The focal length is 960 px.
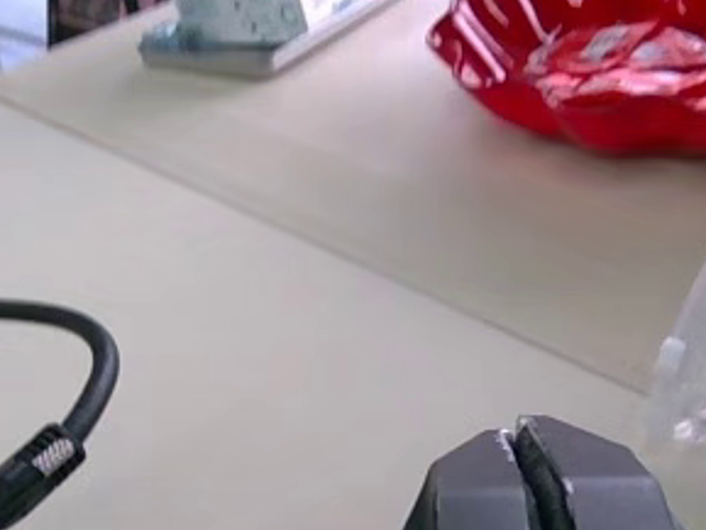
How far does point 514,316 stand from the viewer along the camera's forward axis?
365 mm

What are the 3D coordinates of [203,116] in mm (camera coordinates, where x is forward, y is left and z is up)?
(607, 89, 89)

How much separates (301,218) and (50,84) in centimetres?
34.3

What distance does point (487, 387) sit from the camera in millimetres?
335

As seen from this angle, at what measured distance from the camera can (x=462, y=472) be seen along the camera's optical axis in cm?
7.7

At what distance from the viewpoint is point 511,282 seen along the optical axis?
1.261 ft

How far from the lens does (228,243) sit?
0.461 meters

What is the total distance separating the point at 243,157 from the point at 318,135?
4.5cm

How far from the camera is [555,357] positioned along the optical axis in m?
0.340

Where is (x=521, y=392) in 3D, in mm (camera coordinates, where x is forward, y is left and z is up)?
(329, -60, -45)

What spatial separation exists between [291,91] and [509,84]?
185 millimetres

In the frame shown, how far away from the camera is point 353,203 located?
468mm

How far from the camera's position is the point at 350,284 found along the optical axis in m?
0.409

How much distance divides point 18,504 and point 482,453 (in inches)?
5.58

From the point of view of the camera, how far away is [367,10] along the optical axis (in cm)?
69.0

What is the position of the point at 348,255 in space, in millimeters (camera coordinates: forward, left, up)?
(426, 1, 3)

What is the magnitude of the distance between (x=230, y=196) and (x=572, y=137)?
17.3cm

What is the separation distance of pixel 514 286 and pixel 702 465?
0.404 feet
